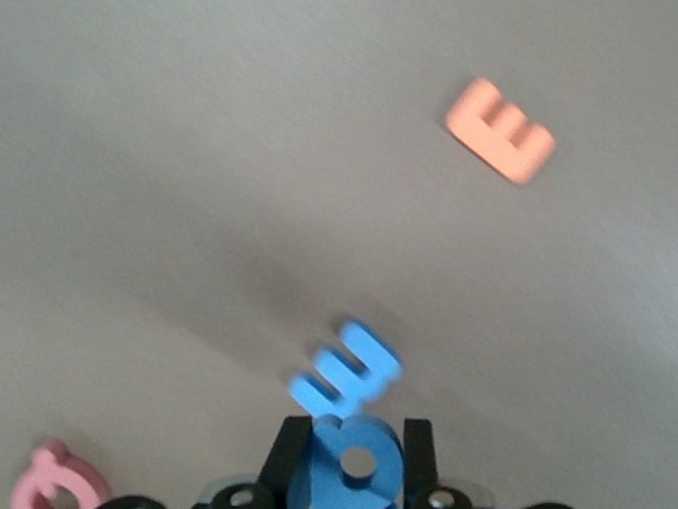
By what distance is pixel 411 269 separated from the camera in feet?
0.706

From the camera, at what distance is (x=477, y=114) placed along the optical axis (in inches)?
7.73

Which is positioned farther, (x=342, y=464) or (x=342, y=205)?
(x=342, y=205)

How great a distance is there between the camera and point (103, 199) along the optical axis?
219mm

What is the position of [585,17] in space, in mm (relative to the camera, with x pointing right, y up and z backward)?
(83, 80, -194)

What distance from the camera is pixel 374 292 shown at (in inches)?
8.58

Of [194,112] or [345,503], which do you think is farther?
[194,112]

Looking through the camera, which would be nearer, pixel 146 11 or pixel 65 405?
pixel 146 11

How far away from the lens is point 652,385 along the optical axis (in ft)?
0.710

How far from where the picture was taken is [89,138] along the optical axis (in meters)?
0.216

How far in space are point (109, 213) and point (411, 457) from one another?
0.142 metres

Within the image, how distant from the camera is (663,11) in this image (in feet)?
0.628

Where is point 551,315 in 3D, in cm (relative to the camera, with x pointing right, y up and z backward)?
(7.8, -2.2, -21.4)

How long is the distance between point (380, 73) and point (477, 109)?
3.5cm

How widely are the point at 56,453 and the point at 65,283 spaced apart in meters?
0.065

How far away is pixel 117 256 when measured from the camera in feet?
0.732

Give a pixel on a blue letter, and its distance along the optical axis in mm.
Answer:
(354, 463), 162 mm
